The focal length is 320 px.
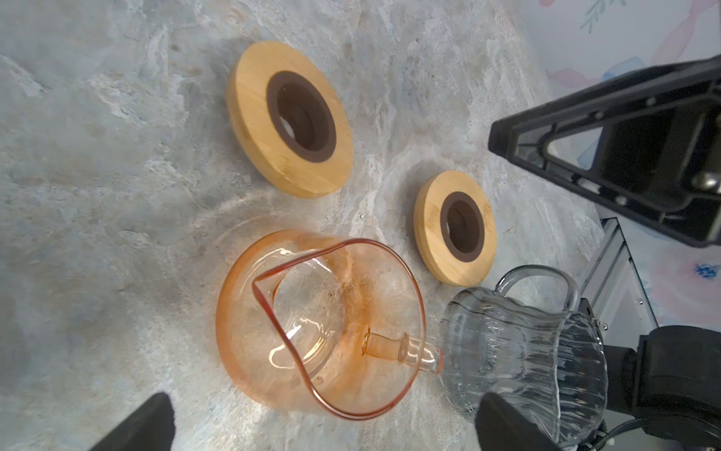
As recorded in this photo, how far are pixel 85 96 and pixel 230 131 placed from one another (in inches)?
3.12

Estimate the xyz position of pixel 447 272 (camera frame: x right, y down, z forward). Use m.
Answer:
(0.072, 0.038, 0.278)

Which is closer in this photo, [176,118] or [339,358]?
[176,118]

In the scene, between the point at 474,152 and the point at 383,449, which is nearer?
the point at 383,449

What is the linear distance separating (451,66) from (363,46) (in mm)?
128

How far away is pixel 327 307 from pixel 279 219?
70 mm

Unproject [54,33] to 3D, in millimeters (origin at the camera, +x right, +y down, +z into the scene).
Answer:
(-168, -99, 157)

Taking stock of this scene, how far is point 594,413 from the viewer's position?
235 millimetres

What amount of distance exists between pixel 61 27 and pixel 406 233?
10.58 inches

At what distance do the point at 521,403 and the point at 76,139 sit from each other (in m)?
0.325

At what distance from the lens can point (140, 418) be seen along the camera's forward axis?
0.246ft

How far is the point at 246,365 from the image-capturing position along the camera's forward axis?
186 millimetres

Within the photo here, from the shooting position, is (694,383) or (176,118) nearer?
(176,118)

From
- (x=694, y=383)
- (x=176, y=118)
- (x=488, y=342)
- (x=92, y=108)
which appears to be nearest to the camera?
(x=92, y=108)

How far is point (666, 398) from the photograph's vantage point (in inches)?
12.08

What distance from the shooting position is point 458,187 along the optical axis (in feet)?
0.992

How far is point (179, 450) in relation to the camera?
16.4 cm

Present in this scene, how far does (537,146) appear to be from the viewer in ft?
0.509

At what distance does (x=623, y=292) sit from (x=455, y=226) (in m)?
0.412

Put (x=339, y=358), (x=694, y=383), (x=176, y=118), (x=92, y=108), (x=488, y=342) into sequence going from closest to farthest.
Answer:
1. (x=92, y=108)
2. (x=176, y=118)
3. (x=339, y=358)
4. (x=488, y=342)
5. (x=694, y=383)

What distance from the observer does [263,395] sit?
19.4cm

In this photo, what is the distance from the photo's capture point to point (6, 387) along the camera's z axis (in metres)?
0.127

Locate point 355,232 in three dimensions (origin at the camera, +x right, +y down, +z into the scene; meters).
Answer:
(-0.006, 0.006, 0.258)
